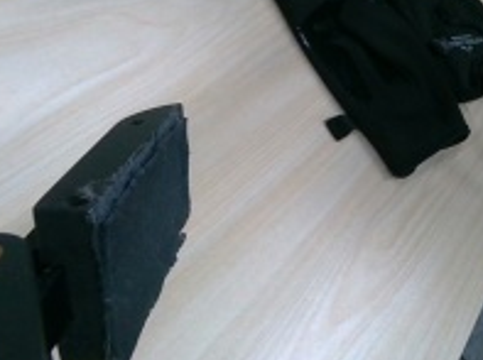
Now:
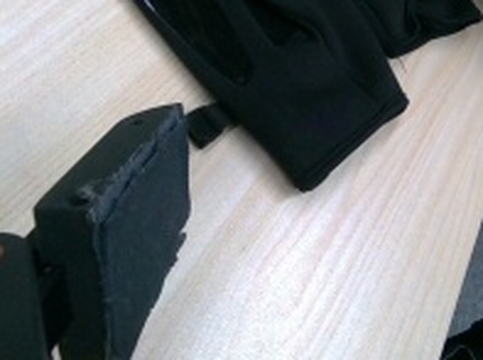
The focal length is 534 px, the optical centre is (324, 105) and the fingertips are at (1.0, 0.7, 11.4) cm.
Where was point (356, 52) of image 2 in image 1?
[435, 92]
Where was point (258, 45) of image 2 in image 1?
[374, 82]
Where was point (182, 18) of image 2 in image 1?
[329, 60]
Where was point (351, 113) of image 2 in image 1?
[432, 132]
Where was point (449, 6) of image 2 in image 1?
out of view
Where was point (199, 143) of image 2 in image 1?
[337, 138]
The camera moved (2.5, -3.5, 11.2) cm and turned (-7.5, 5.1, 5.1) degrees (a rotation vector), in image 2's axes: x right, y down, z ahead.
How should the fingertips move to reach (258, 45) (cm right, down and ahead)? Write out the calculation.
In image 1: (374, 82)
Lens distortion: small
Without the rotation = (374, 82) rotated by (7.5, -5.1, -5.1) degrees = (321, 9)
Shift in x = 321 − 258 = 63 px
Pixels from centre = 321 − 324 = -3 px
Depth = (focal length × move right − pixels from centre × move ahead) / shift = (534 × 2.5 − (-3) × 11.2) / 63 = (1335 − (-33.6)) / 63 = 1368.6 / 63 = 21.7 cm
Right of the camera = (x − centre x) × depth / focal length = (258 − 324) × 21.7 / 534 = -2.7 cm
Down from the camera = (y − centre y) × depth / focal length = (45 − 105) × 21.7 / 534 = -2.4 cm
Offset = (right, down, depth) − fingertips = (-2.7, -2.4, 21.7) − (1.0, 0.7, 11.4) = (-3.7, -3.1, 10.3) cm
Between the fingers? no
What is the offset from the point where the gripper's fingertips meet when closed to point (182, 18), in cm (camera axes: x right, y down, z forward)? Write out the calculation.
In image 1: (329, 60)
Lens distortion: small
Without the rotation = (329, 60) rotated by (7.5, -5.1, -5.1) degrees = (274, -10)
Shift in x = 274 − 182 = 92 px
Pixels from centre = 274 − 324 = -50 px
Depth = (focal length × move right − pixels from centre × move ahead) / shift = (534 × 2.5 − (-50) × 11.2) / 92 = (1335 − (-560)) / 92 = 1895 / 92 = 20.6 cm
Right of the camera = (x − centre x) × depth / focal length = (182 − 324) × 20.6 / 534 = -5.5 cm
Down from the camera = (y − centre y) × depth / focal length = (18 − 105) × 20.6 / 534 = -3.4 cm
Offset = (right, down, depth) − fingertips = (-5.5, -3.4, 20.6) − (1.0, 0.7, 11.4) = (-6.5, -4.1, 9.2) cm
Between the fingers? no
